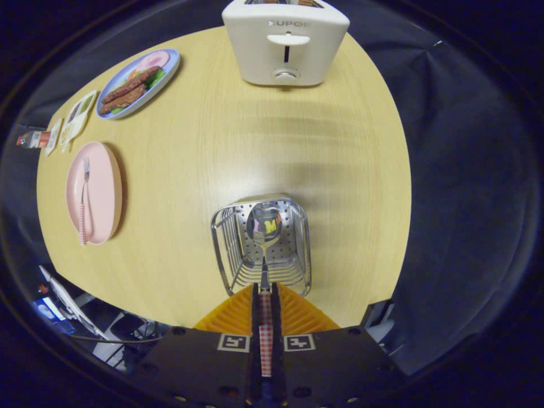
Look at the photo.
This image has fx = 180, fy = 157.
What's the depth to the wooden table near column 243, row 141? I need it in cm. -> 23.6 centimetres.
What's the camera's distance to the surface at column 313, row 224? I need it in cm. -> 25.0 centimetres.
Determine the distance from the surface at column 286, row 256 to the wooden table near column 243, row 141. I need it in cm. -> 19.0 centimetres.
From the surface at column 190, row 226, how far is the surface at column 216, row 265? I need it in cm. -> 7.8 centimetres.
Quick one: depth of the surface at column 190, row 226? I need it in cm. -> 24.7 centimetres.
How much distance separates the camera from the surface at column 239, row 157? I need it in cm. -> 23.9 centimetres.
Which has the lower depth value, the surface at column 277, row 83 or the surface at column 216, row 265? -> The surface at column 277, row 83.
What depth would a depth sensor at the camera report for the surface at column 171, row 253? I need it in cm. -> 25.1 centimetres.
